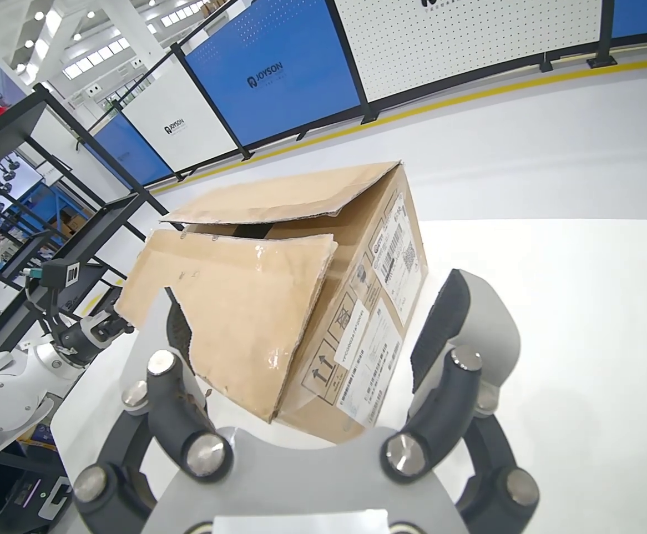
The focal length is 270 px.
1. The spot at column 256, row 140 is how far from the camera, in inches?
110.4 inches
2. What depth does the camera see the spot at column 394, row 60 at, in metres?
1.888 metres
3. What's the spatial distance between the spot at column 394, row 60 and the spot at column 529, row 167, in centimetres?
130.6 centimetres
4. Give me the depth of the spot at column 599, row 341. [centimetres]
23.4 centimetres
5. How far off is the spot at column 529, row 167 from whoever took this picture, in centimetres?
122.0 centimetres
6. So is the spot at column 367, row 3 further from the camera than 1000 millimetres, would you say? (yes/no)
yes
